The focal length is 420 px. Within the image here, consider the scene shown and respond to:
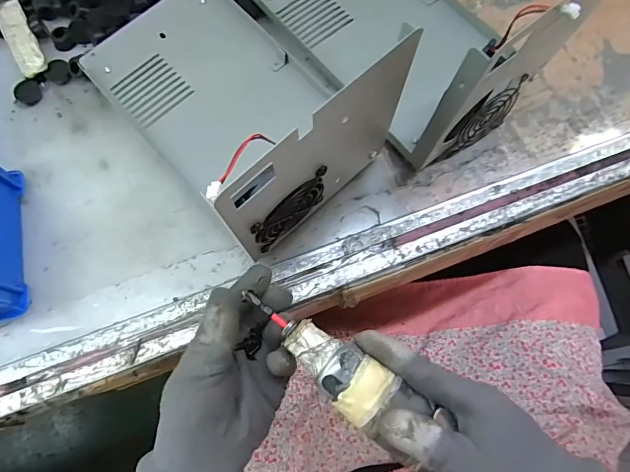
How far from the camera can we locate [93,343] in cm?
35.5

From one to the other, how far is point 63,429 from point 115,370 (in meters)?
0.923

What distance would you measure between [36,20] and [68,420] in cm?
98.5

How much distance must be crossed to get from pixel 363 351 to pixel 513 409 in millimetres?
94

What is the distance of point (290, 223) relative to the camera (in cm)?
32.3

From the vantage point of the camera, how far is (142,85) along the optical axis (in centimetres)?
40.6

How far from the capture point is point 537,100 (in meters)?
0.415

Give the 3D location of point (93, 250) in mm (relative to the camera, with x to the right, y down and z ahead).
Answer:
(-203, 13, 383)

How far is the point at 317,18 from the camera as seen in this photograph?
0.430 meters

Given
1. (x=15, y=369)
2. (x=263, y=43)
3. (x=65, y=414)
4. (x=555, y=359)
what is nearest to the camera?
(x=15, y=369)

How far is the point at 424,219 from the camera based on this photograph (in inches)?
14.99

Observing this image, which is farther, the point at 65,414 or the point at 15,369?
the point at 65,414

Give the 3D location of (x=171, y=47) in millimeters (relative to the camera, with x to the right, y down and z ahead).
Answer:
(-143, -187, 415)

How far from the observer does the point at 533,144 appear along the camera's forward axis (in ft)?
1.332

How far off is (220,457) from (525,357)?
35.6 centimetres

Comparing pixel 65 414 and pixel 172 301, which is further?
pixel 65 414

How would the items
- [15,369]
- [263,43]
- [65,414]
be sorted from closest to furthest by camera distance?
[15,369] → [263,43] → [65,414]

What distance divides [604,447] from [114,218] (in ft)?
1.661

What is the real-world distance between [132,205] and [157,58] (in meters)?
0.148

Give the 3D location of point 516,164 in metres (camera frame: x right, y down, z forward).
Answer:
(0.190, -0.067, 0.400)

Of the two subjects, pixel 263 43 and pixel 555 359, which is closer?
pixel 263 43

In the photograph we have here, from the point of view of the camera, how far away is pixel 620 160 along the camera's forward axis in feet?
1.293

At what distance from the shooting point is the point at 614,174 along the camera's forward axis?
1.272ft
